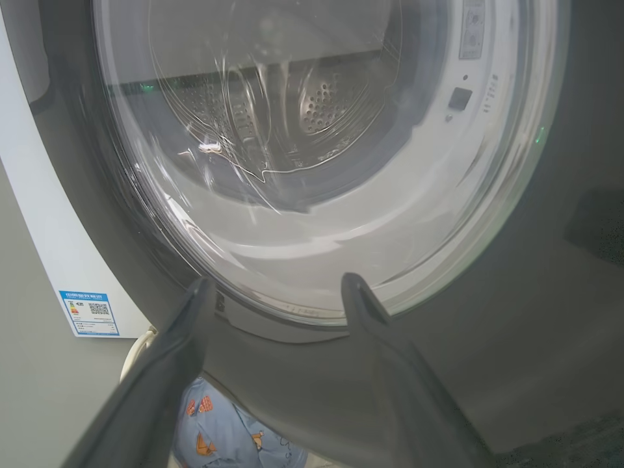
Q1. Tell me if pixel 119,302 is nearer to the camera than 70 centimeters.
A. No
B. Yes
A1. B

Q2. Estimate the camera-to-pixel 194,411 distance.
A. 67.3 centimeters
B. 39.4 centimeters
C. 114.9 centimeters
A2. B

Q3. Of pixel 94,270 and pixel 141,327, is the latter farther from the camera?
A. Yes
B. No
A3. A

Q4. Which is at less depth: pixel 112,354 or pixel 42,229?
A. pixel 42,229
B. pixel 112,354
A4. A

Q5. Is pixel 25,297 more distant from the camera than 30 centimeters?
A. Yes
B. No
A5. A

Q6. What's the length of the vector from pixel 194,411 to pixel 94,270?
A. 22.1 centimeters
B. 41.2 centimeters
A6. A

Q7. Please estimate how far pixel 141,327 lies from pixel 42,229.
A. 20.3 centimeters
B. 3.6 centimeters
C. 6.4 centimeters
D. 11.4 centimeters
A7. A

